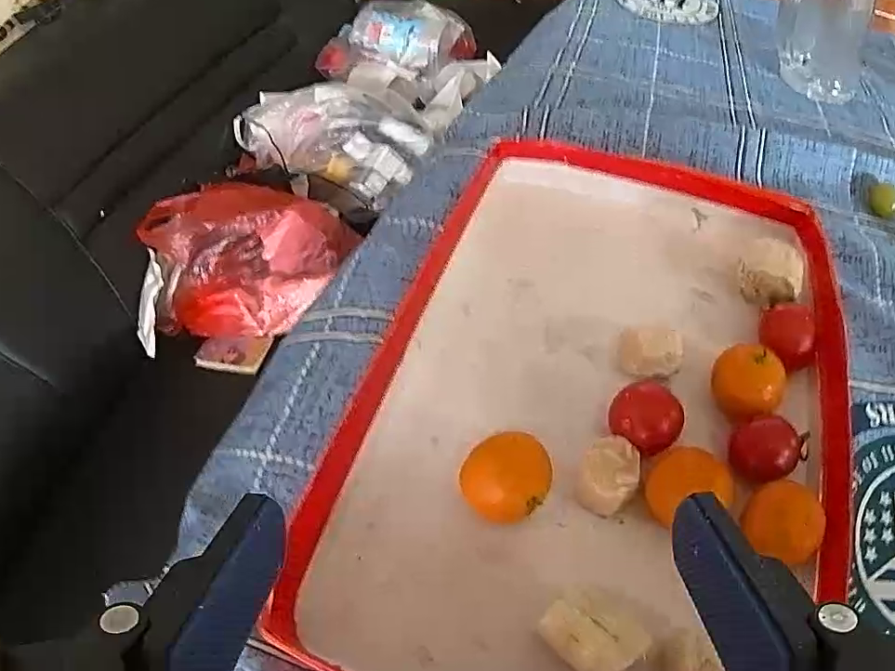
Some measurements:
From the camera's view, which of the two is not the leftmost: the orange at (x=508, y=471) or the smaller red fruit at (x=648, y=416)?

the smaller red fruit

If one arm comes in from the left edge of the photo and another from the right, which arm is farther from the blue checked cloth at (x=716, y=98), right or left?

left

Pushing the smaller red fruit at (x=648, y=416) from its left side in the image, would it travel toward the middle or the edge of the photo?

the edge

